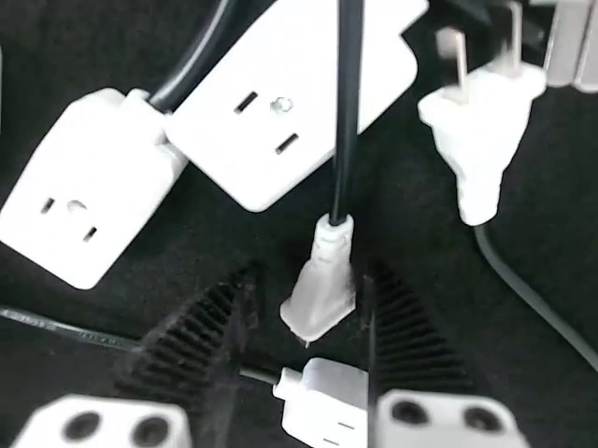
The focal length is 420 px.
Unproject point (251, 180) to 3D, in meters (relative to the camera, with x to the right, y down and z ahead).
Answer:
(-0.013, -0.010, 0.099)

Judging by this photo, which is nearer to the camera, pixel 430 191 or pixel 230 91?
pixel 230 91

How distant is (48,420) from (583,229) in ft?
0.449

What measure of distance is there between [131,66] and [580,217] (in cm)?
12.8

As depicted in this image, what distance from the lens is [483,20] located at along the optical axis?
9.1 centimetres

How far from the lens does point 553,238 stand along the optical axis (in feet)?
0.405

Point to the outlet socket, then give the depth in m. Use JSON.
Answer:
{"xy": [280, 104], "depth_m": 0.089}

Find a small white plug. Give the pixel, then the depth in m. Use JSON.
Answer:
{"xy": [320, 294], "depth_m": 0.121}

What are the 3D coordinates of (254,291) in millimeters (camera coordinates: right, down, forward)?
(-15, 19, 119)

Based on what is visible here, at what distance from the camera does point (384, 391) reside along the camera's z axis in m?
0.084

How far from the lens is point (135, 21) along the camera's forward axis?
0.336 feet

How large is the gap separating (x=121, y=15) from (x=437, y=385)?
11.0 cm

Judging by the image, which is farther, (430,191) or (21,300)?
(21,300)

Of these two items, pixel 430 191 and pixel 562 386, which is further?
pixel 562 386

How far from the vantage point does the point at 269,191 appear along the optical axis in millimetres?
100

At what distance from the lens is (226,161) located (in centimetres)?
9.6

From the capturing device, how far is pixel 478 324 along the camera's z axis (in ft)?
0.468

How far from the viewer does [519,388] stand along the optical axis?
0.157 metres
